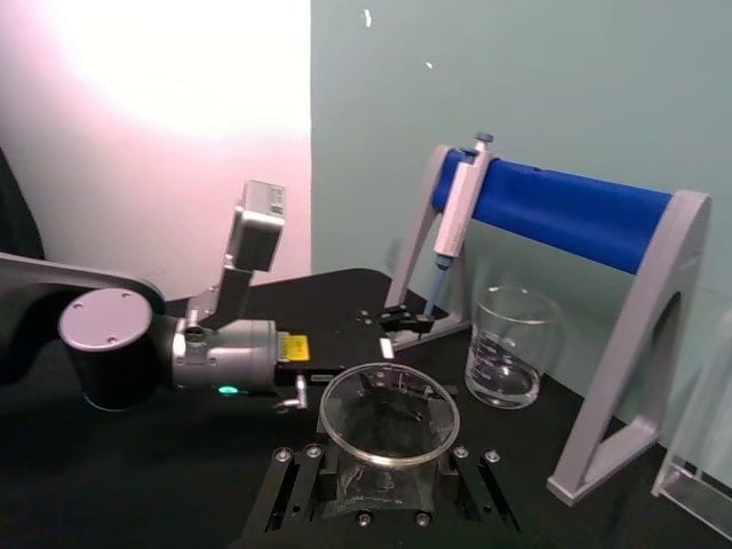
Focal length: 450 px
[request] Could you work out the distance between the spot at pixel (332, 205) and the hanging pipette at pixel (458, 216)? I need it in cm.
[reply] 56.5 cm
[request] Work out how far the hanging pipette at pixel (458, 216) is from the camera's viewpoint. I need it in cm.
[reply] 49.1 cm
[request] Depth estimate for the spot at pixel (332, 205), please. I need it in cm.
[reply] 102.0 cm
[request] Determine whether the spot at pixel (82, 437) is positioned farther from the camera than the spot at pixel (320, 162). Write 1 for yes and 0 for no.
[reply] 0
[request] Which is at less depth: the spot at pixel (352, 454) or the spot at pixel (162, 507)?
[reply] the spot at pixel (352, 454)
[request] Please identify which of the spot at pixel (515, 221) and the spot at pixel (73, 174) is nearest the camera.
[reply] the spot at pixel (515, 221)
